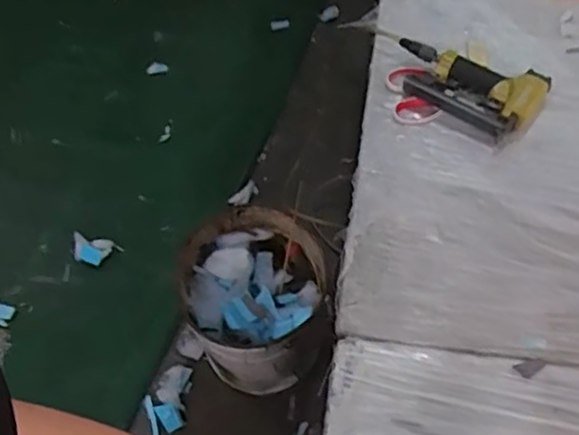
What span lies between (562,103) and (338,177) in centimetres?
68.3

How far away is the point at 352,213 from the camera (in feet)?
3.173

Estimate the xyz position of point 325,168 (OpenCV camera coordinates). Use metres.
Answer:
(0.089, -0.122, 1.644)

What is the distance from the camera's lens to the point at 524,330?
33.75 inches

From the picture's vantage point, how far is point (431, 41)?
3.687 ft

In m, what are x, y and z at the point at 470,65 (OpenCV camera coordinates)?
(0.293, -0.246, 1.069)

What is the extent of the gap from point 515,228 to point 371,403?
33.0 cm

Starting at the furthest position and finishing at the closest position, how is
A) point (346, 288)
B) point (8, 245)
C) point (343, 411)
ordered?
point (8, 245) → point (346, 288) → point (343, 411)

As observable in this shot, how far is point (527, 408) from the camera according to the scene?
81.2 cm

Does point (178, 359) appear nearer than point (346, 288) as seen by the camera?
No

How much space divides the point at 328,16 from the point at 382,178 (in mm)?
1123

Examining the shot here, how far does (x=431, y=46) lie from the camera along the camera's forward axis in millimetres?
1081

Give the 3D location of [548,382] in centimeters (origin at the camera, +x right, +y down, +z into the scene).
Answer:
(32.7, 20.8, 82.7)

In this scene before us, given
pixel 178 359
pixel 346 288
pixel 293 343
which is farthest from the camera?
pixel 178 359

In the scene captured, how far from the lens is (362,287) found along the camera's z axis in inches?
35.76

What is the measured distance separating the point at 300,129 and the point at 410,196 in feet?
2.413

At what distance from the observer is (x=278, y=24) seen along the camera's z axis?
203.5 centimetres

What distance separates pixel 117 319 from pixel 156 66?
75.6 cm

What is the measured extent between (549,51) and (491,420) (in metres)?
0.639

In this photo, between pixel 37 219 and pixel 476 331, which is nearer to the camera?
pixel 476 331

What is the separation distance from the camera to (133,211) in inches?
67.29

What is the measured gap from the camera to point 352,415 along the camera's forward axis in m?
0.823

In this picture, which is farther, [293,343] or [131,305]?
[131,305]
